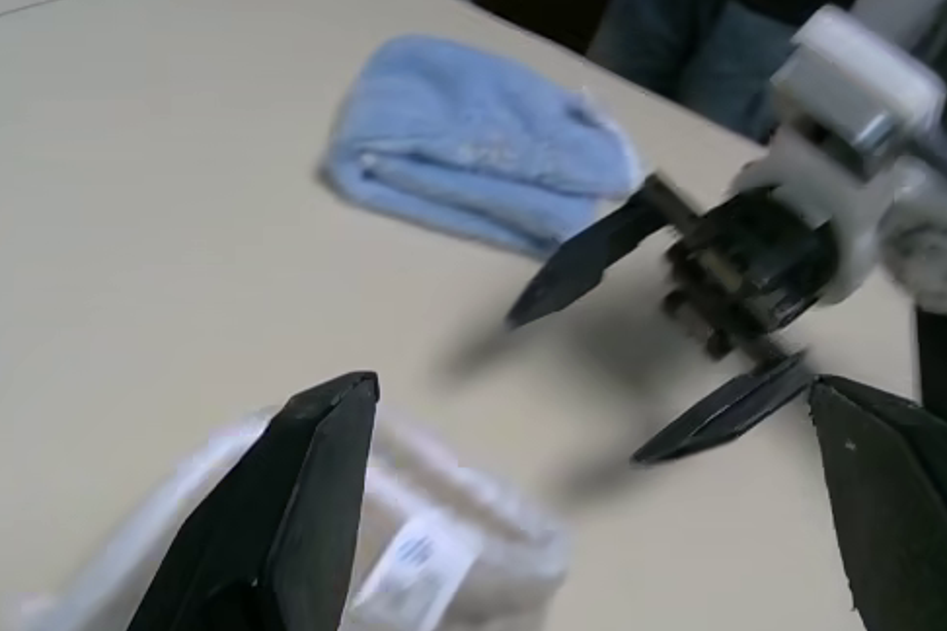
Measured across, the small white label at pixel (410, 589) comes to 0.025 meters.
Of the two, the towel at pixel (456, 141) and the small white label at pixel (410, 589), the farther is the towel.
